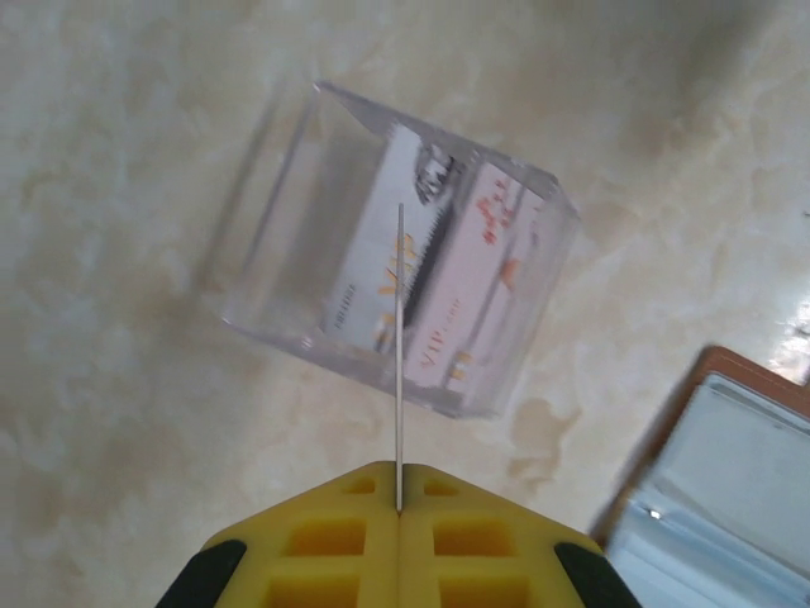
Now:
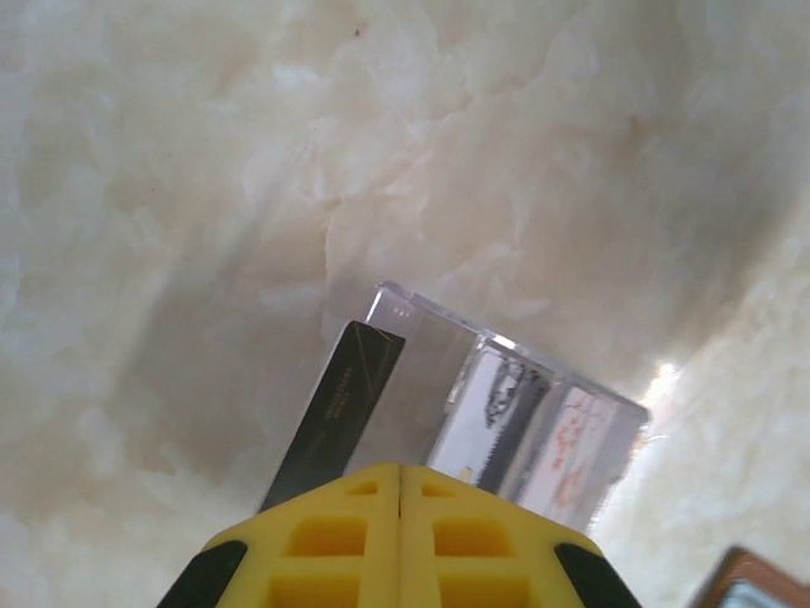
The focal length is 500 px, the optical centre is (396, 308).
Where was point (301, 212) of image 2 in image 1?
[302, 91]
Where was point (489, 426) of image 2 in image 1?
[423, 202]
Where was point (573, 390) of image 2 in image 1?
[490, 167]
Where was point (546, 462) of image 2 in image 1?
[473, 231]
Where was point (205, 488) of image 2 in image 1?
[243, 303]
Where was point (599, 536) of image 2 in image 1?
[567, 337]
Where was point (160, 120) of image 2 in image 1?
[205, 43]
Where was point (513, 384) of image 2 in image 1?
[442, 170]
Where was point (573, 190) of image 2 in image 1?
[518, 40]
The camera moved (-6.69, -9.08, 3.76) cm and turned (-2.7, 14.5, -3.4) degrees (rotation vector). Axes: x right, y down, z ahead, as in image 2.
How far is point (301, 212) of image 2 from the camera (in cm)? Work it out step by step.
Same point in image 1: (302, 91)
Lens distortion: small
With the camera's turn undone = (302, 91) rotated by (2.7, -14.5, 3.4) degrees = (173, 33)
Parallax in y = 33 - 212 = -179 px
Pixels from centre = 33 - 308 = -275 px
Depth = (focal length × move down - pixels from centre × move ahead) / parallax = (500 × (-9.08) - (-275) × 3.76) / (-179) = (-4540 - (-1034)) / (-179) = -3506 / (-179) = 19.6 cm
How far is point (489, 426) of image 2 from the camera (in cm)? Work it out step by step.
Same point in image 1: (423, 202)
Lens distortion: small
With the camera's turn undone = (423, 202) rotated by (2.7, -14.5, 3.4) degrees = (302, 173)
Parallax in y = 173 - 426 = -253 px
Pixels from centre = 173 - 308 = -135 px
Depth = (focal length × move down - pixels from centre × move ahead) / parallax = (500 × (-9.08) - (-135) × 3.76) / (-253) = (-4540 - (-507.6)) / (-253) = -4032.4 / (-253) = 15.9 cm
